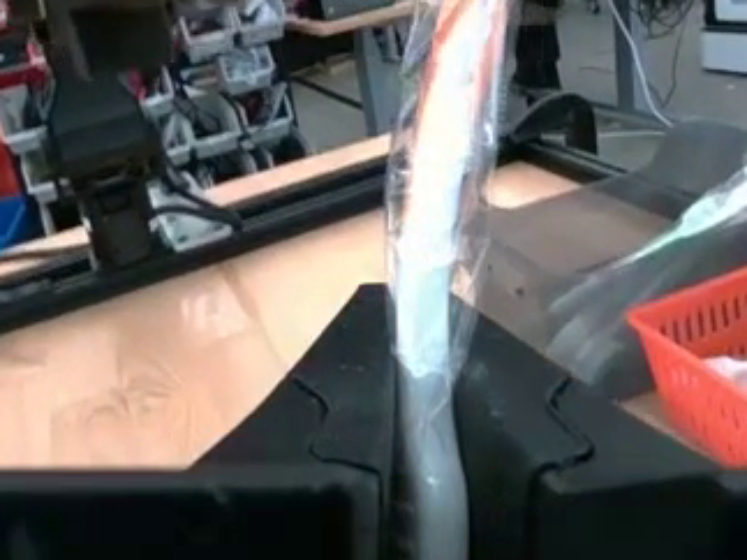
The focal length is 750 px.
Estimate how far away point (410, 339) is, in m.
0.085
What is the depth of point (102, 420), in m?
0.444
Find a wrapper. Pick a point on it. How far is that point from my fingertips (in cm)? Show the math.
Where the fingertips would meet: at (397, 314), depth ≈ 10.9 cm
Wrapper: at (442, 158), depth ≈ 8.9 cm
Ahead = object depth - fingertip depth = 8.9 - 10.9 = -2.0 cm
Right of the fingertips ≈ 0.3 cm
Down from the fingertips ≈ -2.2 cm
Straight-line distance = sqrt(ahead^2 + right^2 + down^2) = sqrt((-2.0)^2 + 0.3^2 + (-2.2)^2) = 3.0 cm
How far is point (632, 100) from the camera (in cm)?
303.5
